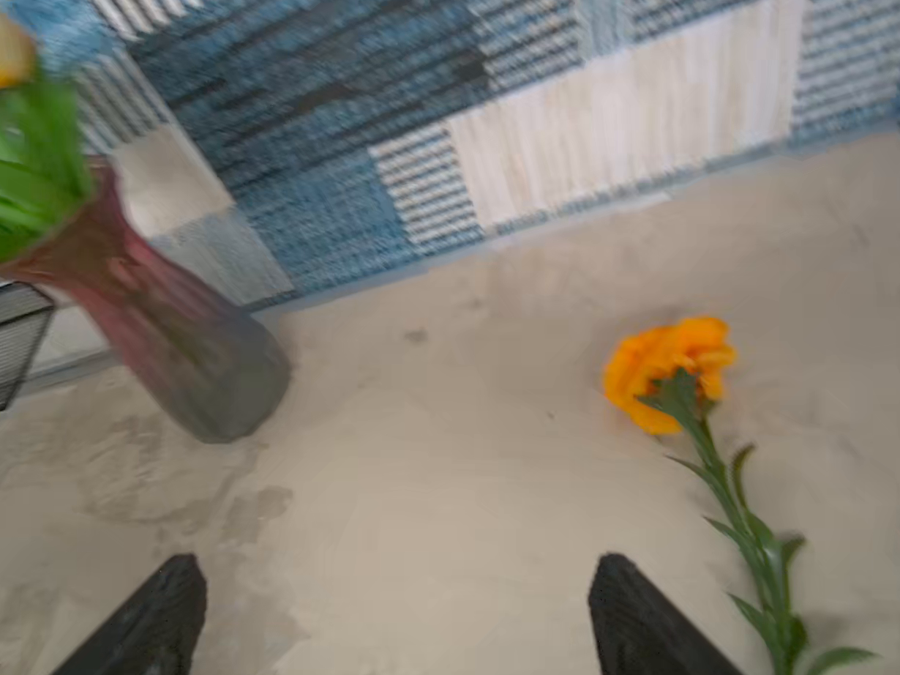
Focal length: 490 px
1. Which direction and how far sideways to align the fingertips with the long leaf seen at 841,654? In centimeters, please. Just the number. Count left as positive.
-19.1
2. How far must the end effector move forward until its tips are level with the orange bloom seen at 690,346? In centimeters, please. Just the number.
17.1
3. Where's the orange bloom seen at 690,346 relative to the claw, left or right?
right
4. how far in front of the tool tip is the long leaf seen at 841,654, along the approach
In centimeters, please. Just the number.
6.7
5. Up or down in the image to point at the long leaf seen at 841,654?
down
